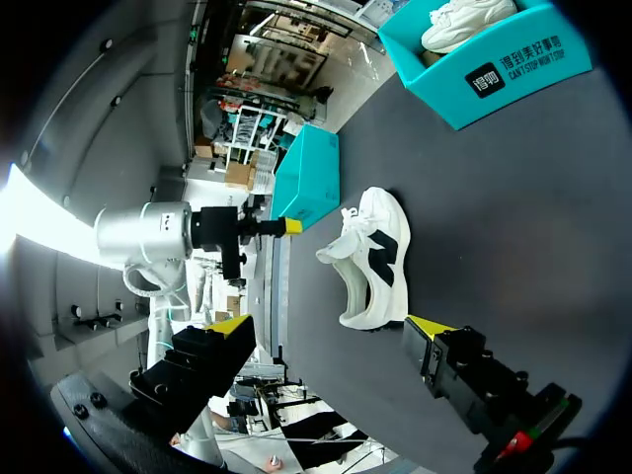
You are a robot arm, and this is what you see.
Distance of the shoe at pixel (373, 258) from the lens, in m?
roughly 0.355 metres

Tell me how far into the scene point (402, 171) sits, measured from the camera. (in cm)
roughly 41.4 centimetres

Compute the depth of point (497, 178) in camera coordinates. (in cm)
roughly 22.4 centimetres

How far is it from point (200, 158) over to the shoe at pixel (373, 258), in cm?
roughly 568.6 centimetres

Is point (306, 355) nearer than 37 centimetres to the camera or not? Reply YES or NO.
NO

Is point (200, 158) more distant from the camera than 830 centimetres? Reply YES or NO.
NO

